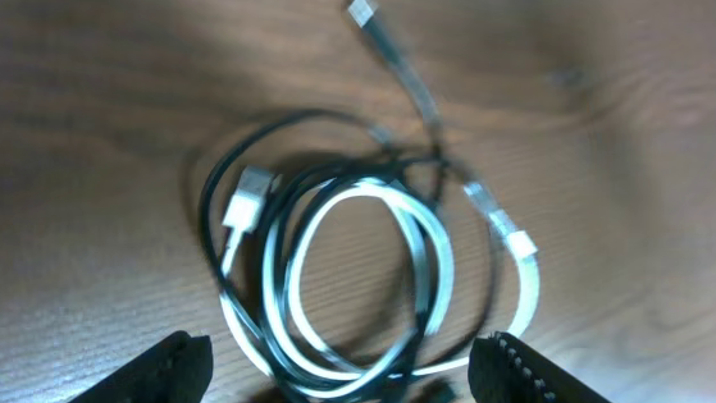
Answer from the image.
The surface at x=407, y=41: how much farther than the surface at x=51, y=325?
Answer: 113 mm
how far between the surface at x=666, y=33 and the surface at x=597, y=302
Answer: 359 mm
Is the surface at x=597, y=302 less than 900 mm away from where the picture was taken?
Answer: Yes
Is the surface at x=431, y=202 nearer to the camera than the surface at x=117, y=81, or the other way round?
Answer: The surface at x=117, y=81
